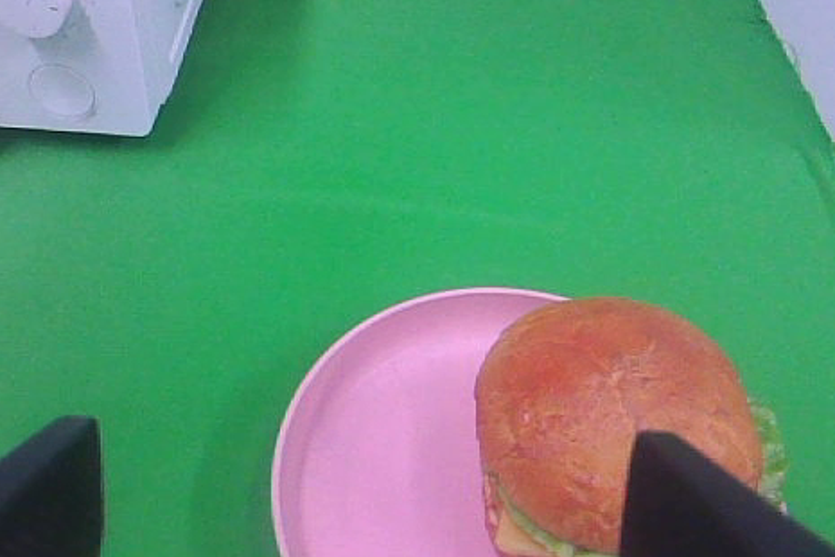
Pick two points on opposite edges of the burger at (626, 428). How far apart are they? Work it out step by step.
Real size ≈ 11.3 cm
Opposite edges: (488, 534), (724, 355)
Apparent size = √((724 - 488)² + (534 - 355)²) = 296 px
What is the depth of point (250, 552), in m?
0.369
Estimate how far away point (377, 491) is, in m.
0.382
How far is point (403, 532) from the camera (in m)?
0.371
